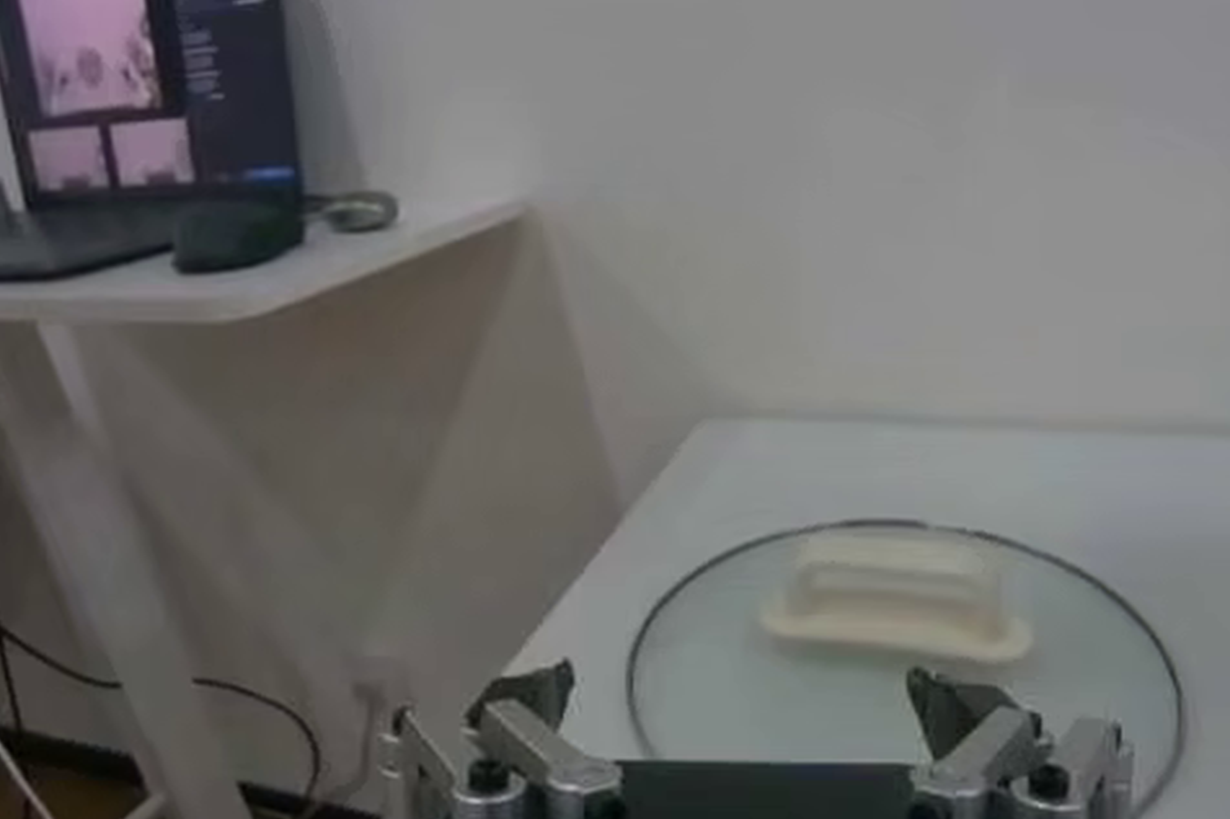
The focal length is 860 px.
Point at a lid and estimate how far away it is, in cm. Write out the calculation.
Location: (745, 693)
Edges: (645, 626), (1177, 680)
Size in the image = √((1177 − 645)² + (680 − 626)²) = 535 px
Real size ≈ 28.3 cm
Depth = focal length × real size / size in the image = 860 × 28.3 / 535 = 45.5 cm
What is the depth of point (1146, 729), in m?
0.393
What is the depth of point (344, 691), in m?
1.143
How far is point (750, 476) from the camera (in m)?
0.670
